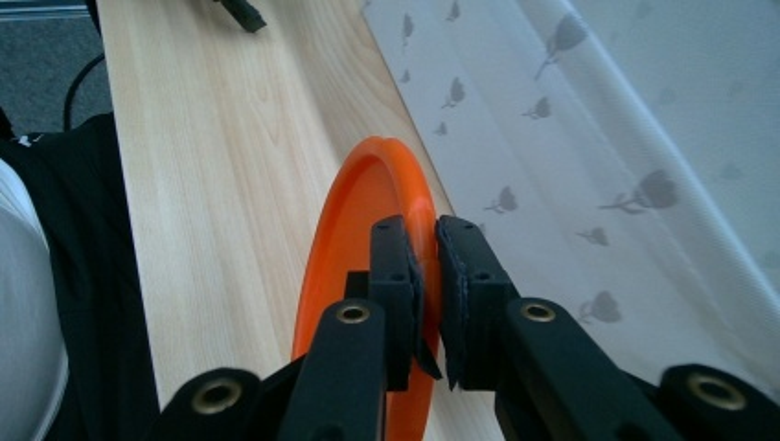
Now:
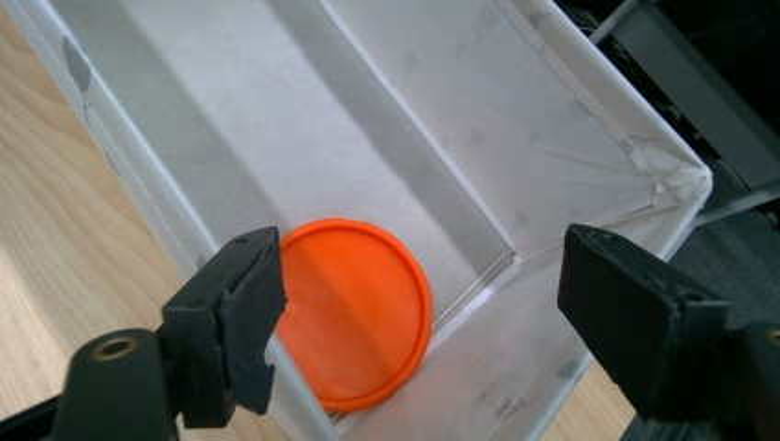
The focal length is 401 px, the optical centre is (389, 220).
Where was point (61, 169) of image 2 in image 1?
[384, 132]
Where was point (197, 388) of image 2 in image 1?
on the gripper
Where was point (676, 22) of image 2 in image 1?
out of view
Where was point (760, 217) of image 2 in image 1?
out of view
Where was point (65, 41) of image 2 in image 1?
[569, 14]
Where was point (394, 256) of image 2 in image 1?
hidden
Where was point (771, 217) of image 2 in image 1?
out of view
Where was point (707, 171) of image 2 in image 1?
out of view
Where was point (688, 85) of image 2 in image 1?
out of view
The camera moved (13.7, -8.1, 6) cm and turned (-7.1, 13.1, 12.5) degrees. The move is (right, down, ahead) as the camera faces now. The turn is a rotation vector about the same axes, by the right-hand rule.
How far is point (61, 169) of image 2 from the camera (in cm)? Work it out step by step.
In image 1: (384, 132)
Lens distortion: small
Corrected for the turn = (384, 132) rotated by (7.1, -13.1, -12.5) degrees = (263, 88)
Disparity in x = 263 - 61 = 202 px
Pixels from centre = 263 - 389 = -126 px
Depth = (focal length · move right - pixels from centre · move ahead) / disparity = (401 · 13.7 - (-126) · 6) / 202 = (5493.7 - (-756)) / 202 = 6249.7 / 202 = 30.9 cm
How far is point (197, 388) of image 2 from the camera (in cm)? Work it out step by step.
In image 1: it moves with the camera, so can't triangulate
Estimated depth ≈ 6.5 cm
